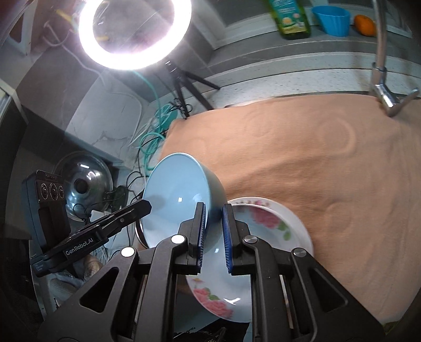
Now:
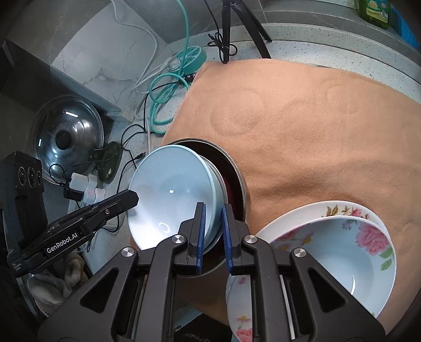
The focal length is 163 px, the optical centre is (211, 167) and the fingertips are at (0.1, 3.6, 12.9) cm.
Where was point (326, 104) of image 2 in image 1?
[244, 134]
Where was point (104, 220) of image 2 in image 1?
[119, 227]
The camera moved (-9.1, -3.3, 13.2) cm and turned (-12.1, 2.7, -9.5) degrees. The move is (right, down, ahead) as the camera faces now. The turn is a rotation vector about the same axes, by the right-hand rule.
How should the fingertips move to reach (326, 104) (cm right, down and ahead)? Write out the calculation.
Match in image 1: (244, 134)
Lens distortion: too large to triangulate
Estimated depth ≈ 17.1 cm
Right of the camera ≈ 16.0 cm
Down from the camera ≈ -8.8 cm
From the fingertips = (right, down, depth) − fingertips = (16.0, -8.8, 17.1) − (0.1, 3.6, 12.9) = (15.9, -12.4, 4.2) cm
Would closing now pinch that exact spot? no
